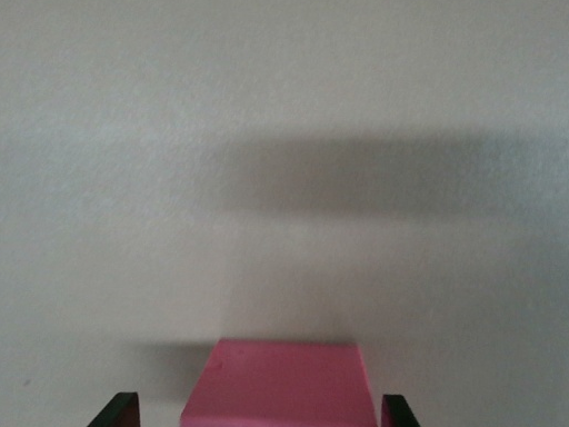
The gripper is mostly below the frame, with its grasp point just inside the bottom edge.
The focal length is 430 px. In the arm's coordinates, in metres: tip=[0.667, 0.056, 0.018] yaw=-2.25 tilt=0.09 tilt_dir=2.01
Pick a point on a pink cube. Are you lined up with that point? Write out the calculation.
Pink cube: pixel (279, 425)
Going straight down, the gripper lands at: (259, 420)
Error right in the picture ≈ 0.010 m
Error up in the picture ≈ 0.018 m
Picture right, in the arm's axes = (cos(yaw), sin(yaw)) = (cos(-2.25), sin(-2.25)) = (-0.628, -0.778)
Picture up, in the arm's axes = (-sin(yaw), cos(yaw)) = (0.778, -0.628)
Move = error right * picture right + error up * picture up = 0.010 * (-0.628, -0.778) + 0.018 * (0.778, -0.628) = (0.008, -0.019) m
New position = tip + move = (0.667, 0.056) + (0.008, -0.019) = (0.675, 0.037) m
Length of the move = sqrt(0.008^2 + (-0.019)^2) = 0.021 m
Lined up (within 0.02 m)? 0.021 >= 0.02, so no
